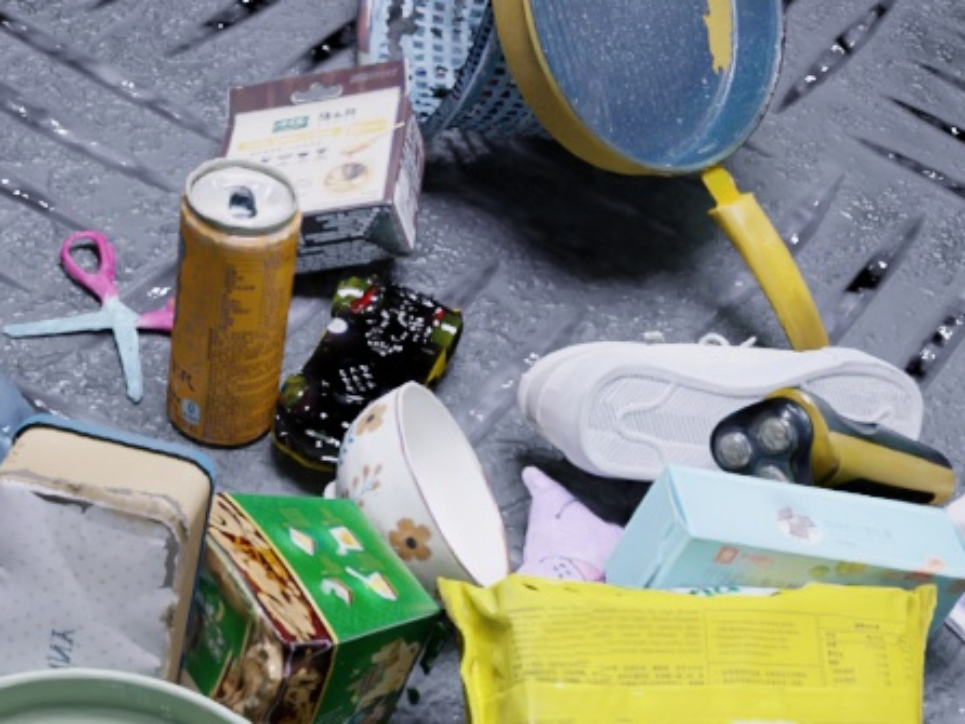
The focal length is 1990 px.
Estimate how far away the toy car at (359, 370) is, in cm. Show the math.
Opposite edges: (412, 288), (312, 470)
Actual span ≈ 11.1 cm
Apparent span = √((412 − 312)² + (470 − 288)²) = 208 px
Depth = focal length × actual span ÷ apparent span = 1990 × 11.1 ÷ 208 = 106.2 cm
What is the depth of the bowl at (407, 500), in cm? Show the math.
Opposite edges: (354, 420), (510, 571)
Actual span ≈ 10.7 cm
Apparent span = √((510 − 354)² + (571 − 420)²) = 217 px
Depth = focal length × actual span ÷ apparent span = 1990 × 10.7 ÷ 217 = 98.1 cm
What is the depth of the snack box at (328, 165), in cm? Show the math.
Opposite edges: (324, 70), (324, 271)
Actual span ≈ 11.5 cm
Apparent span = 271 − 70 = 201 px
Depth = focal length × actual span ÷ apparent span = 1990 × 11.5 ÷ 201 = 113.9 cm
